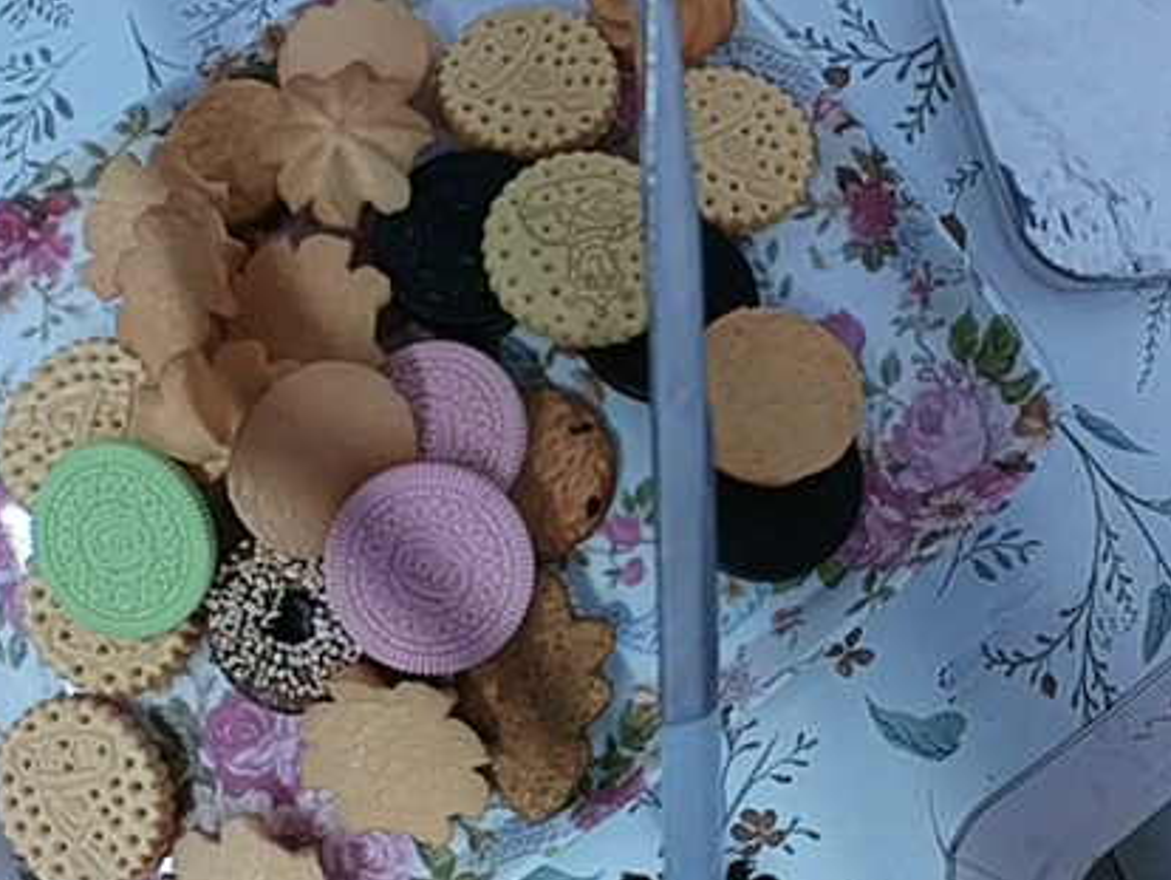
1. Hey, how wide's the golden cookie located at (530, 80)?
Just about 4.6cm.
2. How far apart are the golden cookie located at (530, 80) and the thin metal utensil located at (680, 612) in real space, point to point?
Around 19.2cm.
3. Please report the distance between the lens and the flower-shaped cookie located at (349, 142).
Roughly 20.9cm.
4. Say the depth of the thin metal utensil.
7.7cm or so.
